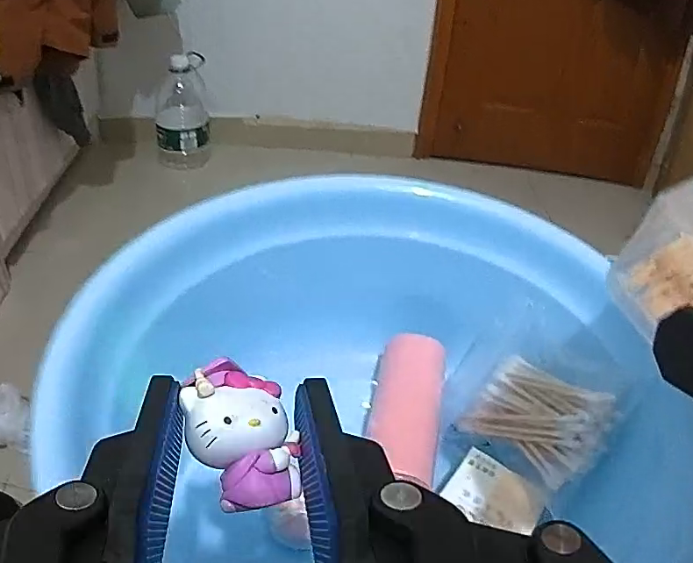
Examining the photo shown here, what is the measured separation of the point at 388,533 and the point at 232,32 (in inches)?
62.00

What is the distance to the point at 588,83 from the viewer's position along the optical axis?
5.076 feet

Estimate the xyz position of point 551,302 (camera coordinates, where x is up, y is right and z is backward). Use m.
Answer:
(-0.011, 0.105, -0.262)

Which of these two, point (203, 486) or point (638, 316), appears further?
point (203, 486)

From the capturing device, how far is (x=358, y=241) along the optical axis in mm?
280

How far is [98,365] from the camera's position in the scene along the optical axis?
0.18 m

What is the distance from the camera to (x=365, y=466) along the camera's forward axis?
3.43 inches

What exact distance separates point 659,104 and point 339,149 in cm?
116.0

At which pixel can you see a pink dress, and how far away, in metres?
(255,484), 0.112 metres

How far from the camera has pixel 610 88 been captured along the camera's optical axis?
1555mm

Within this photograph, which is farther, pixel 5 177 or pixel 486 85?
pixel 486 85

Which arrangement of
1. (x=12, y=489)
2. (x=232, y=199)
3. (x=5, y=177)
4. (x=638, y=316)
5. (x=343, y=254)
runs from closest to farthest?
(x=638, y=316) → (x=232, y=199) → (x=343, y=254) → (x=12, y=489) → (x=5, y=177)

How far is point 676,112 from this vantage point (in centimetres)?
156.9

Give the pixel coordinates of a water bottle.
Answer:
(182, 113)

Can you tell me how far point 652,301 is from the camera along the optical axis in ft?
0.44

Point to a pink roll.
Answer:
[408,407]

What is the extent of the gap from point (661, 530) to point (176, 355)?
0.707 ft

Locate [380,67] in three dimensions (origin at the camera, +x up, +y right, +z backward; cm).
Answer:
(63.2, 11.8, -152.0)

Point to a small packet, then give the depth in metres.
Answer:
(489, 495), 0.219 metres

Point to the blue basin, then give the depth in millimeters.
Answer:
(153, 291), 219 millimeters

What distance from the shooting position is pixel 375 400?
26.1cm

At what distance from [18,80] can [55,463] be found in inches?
35.80
